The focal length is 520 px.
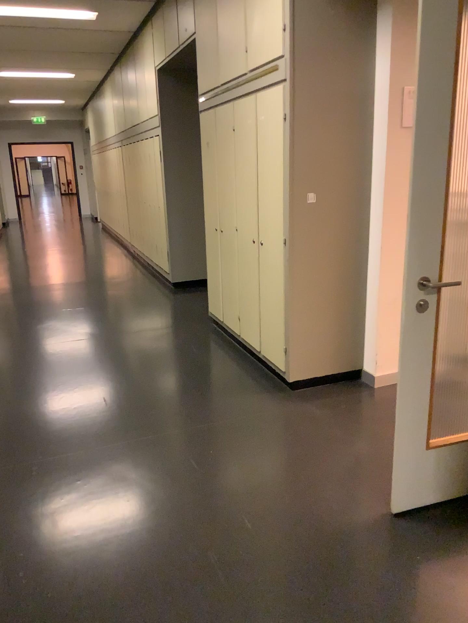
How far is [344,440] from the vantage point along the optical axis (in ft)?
8.83

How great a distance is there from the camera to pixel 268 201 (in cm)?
320

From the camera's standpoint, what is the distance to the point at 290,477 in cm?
239

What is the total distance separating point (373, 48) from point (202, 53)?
1.71m

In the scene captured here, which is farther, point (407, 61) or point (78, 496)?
point (407, 61)

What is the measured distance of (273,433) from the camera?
279cm

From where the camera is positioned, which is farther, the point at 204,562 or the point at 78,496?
the point at 78,496

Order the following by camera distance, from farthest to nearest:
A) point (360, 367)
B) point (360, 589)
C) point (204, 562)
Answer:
point (360, 367), point (204, 562), point (360, 589)

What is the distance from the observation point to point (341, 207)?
3.11 m

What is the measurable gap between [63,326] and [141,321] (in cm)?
70

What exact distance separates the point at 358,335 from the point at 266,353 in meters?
0.63

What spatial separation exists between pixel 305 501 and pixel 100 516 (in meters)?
0.87

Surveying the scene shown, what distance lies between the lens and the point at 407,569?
6.02 feet

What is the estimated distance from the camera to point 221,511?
2.18m

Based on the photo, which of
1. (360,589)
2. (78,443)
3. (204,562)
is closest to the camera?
(360,589)

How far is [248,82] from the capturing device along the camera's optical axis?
10.7ft

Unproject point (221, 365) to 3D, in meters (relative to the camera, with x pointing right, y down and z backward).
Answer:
(-0.08, 0.44, -3.77)

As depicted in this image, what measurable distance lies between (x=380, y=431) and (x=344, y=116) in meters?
1.78

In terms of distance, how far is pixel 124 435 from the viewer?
281 centimetres

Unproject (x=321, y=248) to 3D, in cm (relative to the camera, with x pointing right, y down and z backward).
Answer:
(54, -34, -312)

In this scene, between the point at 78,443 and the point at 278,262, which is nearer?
the point at 78,443

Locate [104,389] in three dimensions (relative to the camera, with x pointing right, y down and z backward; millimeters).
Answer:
(-841, 557, -3395)

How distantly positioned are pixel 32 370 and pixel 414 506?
9.08ft
